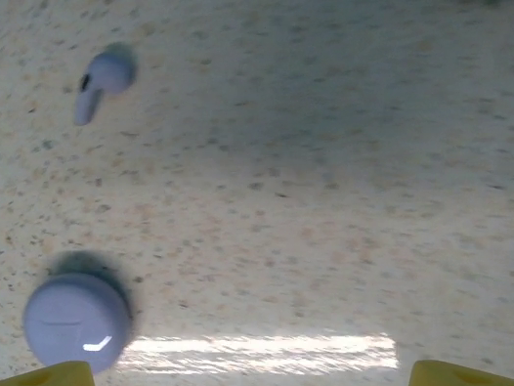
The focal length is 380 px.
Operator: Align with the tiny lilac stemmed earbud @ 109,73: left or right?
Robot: Left
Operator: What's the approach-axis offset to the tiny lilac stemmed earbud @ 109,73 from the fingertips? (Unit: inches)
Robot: ~3.9 in
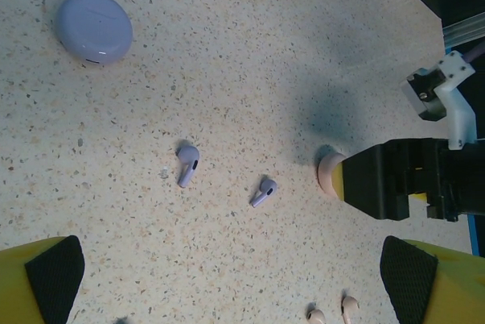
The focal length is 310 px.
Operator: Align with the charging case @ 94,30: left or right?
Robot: Left
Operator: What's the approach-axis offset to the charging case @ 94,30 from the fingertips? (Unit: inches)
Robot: ~5.8 in
